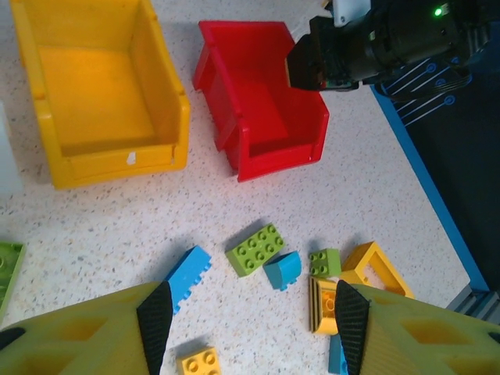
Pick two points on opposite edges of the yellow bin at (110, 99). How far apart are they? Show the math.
Physical size ≈ 12.0 cm
Edge pixels: (32, 96), (174, 70)
Size in pixels = √((174 - 32)² + (96 - 70)²) = 144 px
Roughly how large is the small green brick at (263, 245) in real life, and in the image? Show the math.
Physical size ≈ 6.5 cm
Edge pixels: (233, 266), (280, 235)
Size in pixels = √((280 - 233)² + (266 - 235)²) = 56 px
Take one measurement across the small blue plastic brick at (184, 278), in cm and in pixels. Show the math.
Physical size ≈ 2.2 cm
Edge pixels: (172, 269), (192, 284)
Size in pixels = √((192 - 172)² + (284 - 269)²) = 25 px
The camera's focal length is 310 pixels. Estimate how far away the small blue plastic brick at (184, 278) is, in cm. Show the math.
Distance from the camera = focal length · physical size / size in pixels = 310 · 2.2 / 25 = 27.3 cm
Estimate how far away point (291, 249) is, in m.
0.378
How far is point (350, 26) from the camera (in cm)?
28.5
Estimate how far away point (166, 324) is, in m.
0.090
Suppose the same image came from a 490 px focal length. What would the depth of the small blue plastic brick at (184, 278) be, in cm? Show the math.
Distance from the camera = focal length · physical size / size in pixels = 490 · 2.2 / 25 = 43.1 cm
